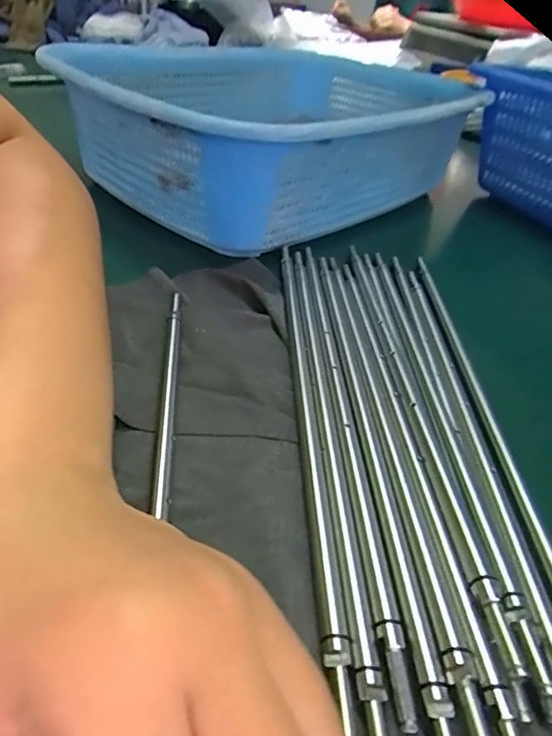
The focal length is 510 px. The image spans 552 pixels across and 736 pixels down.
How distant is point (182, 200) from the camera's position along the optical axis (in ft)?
1.06

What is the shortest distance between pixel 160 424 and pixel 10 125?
15.1 cm

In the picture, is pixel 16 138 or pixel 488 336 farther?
pixel 488 336

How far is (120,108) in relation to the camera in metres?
0.31

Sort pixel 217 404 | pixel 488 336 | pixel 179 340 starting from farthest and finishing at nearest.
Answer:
1. pixel 488 336
2. pixel 179 340
3. pixel 217 404

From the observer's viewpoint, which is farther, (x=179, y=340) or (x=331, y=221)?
(x=331, y=221)

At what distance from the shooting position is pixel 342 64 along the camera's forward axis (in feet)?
1.61

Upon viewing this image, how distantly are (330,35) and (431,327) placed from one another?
0.76 m

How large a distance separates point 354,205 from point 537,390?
27.4 centimetres

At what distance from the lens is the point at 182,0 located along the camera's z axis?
1.13 metres

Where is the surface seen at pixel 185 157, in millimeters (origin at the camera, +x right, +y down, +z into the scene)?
(-53, -122, 298)

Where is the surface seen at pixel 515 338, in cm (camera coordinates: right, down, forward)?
(24.3, -3.0, 51.9)

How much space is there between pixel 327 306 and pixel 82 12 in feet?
2.43

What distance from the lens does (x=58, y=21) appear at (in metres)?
0.74

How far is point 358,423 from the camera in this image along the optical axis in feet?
0.71

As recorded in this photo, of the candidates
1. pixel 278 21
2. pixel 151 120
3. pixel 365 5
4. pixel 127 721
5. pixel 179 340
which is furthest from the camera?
pixel 365 5

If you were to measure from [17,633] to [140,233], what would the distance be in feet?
1.07

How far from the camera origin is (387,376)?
9.52 inches

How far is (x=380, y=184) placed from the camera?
39.0cm

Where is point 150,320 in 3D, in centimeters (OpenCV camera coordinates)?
(-6.7, -2.5, 27.1)

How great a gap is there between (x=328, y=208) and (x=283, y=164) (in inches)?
3.12

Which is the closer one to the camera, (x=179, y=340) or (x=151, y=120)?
(x=179, y=340)

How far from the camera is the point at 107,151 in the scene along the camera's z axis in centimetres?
35.0
